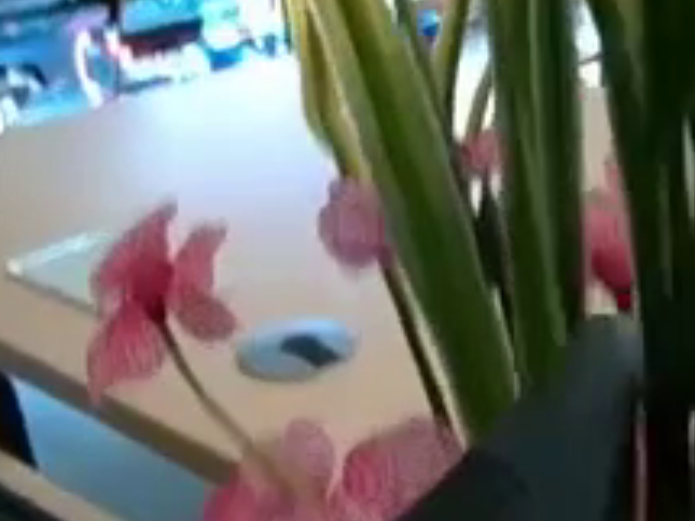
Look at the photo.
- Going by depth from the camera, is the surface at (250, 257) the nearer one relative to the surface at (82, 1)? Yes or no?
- Yes
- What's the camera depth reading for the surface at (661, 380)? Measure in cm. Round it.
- 9 cm, roughly.
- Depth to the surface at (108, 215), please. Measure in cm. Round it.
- 99 cm, roughly.
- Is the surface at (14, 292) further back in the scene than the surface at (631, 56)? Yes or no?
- Yes
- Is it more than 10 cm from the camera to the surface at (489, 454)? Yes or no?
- No
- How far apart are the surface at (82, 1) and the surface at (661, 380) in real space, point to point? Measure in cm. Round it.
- Around 252 cm, point to point.
